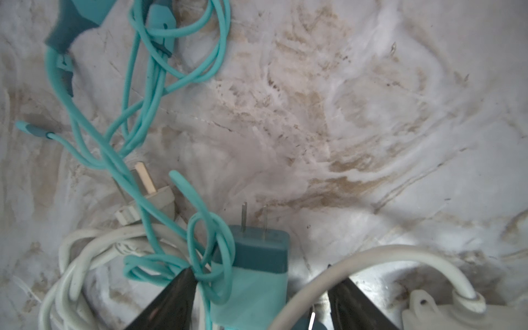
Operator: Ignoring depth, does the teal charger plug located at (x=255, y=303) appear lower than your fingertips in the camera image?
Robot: yes
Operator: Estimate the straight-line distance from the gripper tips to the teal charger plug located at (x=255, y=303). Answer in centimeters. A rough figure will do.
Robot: 1 centimetre
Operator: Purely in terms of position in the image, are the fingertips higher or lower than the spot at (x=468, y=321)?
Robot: higher
